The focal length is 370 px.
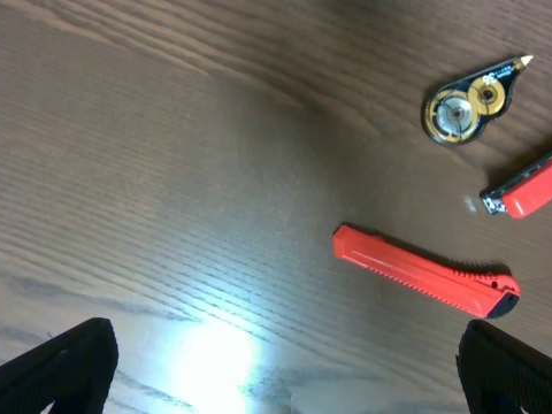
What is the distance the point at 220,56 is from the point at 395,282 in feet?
0.730

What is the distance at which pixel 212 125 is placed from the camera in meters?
0.289

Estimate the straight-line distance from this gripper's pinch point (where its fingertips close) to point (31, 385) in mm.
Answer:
53

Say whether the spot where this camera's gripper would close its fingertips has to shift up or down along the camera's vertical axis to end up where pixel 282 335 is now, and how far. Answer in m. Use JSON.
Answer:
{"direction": "down", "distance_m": 0.067}

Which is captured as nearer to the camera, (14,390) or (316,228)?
(14,390)

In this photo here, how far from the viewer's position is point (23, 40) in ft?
0.942

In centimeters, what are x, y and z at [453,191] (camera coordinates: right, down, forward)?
(14.1, -1.2, 29.2)

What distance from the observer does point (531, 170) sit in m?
0.270

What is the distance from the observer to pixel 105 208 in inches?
11.41

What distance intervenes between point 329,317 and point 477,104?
0.653ft

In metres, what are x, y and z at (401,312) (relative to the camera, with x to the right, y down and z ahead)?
(0.100, 0.083, 0.293)

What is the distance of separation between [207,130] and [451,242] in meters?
0.211

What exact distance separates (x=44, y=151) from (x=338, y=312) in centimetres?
26.0

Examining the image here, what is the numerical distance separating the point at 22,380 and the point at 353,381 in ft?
0.900

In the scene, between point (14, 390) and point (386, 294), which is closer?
point (14, 390)

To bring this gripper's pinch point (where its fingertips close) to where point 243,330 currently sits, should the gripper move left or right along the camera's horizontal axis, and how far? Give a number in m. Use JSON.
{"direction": "left", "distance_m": 0.027}

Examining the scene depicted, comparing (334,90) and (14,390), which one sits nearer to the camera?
(14,390)

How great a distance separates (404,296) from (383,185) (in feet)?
0.292

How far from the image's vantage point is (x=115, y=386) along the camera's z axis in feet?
0.960

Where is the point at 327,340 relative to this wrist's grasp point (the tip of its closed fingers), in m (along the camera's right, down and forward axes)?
(0.039, 0.072, 0.198)

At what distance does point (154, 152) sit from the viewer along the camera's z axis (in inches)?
11.39

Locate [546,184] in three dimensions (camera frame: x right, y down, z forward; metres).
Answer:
(0.188, -0.016, 0.253)

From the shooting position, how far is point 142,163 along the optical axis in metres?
0.290

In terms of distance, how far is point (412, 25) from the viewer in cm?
28.9

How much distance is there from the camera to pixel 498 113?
28.0 centimetres
